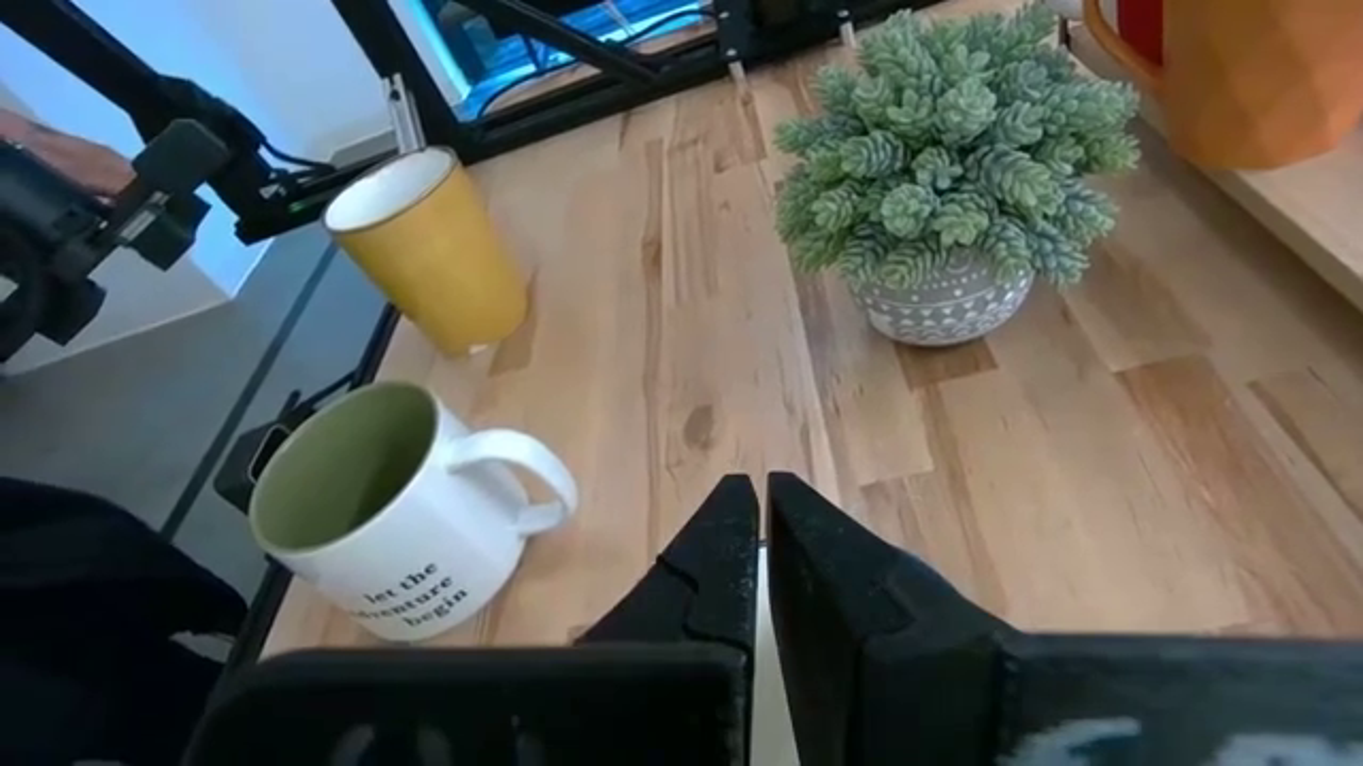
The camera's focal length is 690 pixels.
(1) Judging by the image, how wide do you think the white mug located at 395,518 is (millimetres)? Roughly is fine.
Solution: approx. 124mm
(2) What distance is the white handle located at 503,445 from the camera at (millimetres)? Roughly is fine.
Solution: approx. 294mm
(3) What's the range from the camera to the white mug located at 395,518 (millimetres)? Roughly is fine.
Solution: approx. 279mm
